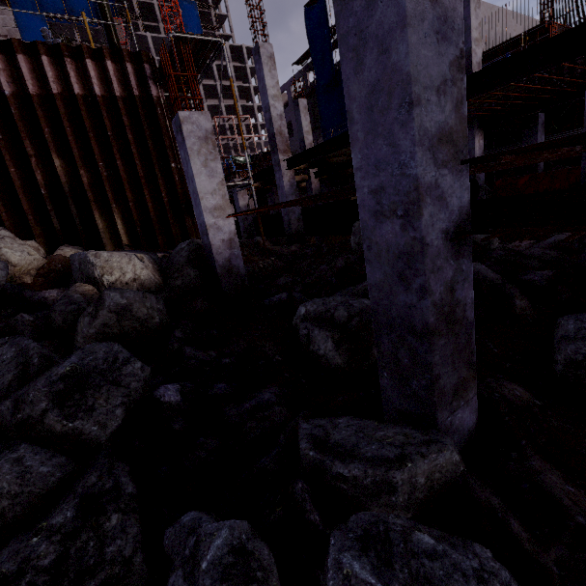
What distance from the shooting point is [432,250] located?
86.8 inches

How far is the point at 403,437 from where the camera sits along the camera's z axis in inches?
91.2

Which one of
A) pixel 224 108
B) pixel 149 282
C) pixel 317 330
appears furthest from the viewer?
pixel 224 108

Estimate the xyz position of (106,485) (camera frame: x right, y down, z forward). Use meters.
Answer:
(-1.42, 1.46, 2.41)

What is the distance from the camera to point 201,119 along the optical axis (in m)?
5.95

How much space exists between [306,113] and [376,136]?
1866cm

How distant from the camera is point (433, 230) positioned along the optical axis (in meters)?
2.19

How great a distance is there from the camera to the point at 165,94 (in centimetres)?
1194

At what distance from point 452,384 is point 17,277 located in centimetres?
844

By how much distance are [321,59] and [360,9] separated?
130ft

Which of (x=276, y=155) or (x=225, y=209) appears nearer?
(x=225, y=209)

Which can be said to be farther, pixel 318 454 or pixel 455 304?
pixel 455 304

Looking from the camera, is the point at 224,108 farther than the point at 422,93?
Yes

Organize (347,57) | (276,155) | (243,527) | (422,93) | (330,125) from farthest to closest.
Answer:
(330,125)
(276,155)
(347,57)
(422,93)
(243,527)

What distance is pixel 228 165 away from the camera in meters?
37.6

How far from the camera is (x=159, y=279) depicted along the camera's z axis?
688cm

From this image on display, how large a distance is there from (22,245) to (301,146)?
51.5 ft

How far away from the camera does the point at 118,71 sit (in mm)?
9075

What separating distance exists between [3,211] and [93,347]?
7578 millimetres

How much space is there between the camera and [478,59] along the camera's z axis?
1016 cm

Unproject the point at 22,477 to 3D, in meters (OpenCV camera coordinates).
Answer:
(-1.96, 1.33, 2.31)

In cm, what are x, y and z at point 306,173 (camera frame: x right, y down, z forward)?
(88, -752, 1918)

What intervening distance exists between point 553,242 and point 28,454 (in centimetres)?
982
